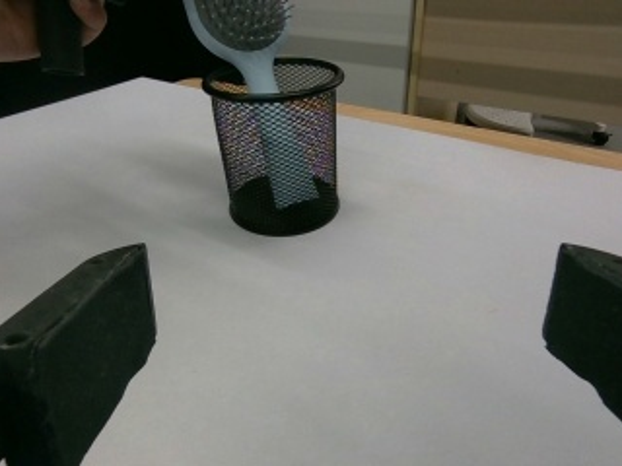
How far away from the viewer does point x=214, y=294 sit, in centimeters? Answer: 24.7 cm
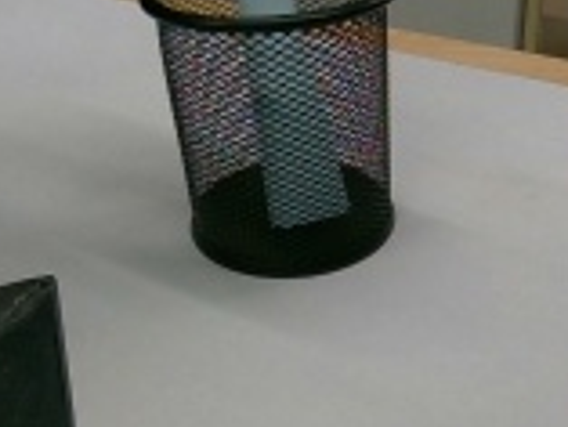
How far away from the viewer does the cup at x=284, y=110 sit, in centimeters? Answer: 26.4 cm
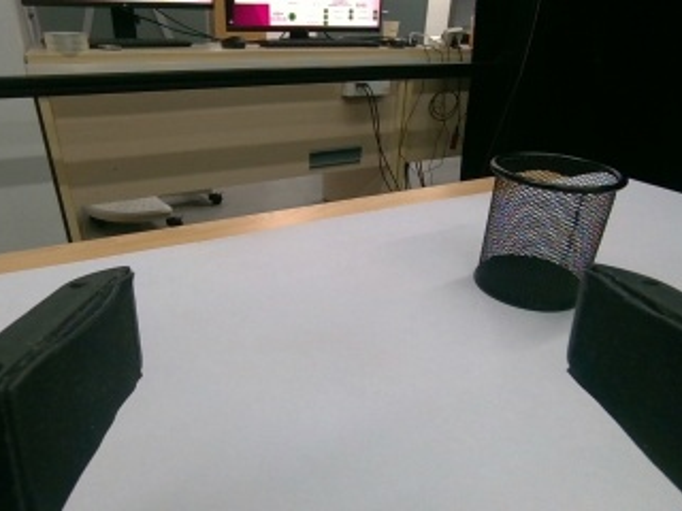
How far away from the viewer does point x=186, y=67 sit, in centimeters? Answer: 126.8 cm
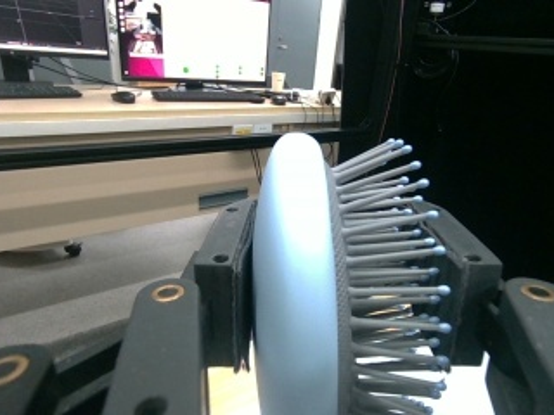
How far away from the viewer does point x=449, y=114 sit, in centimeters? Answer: 129.8 cm
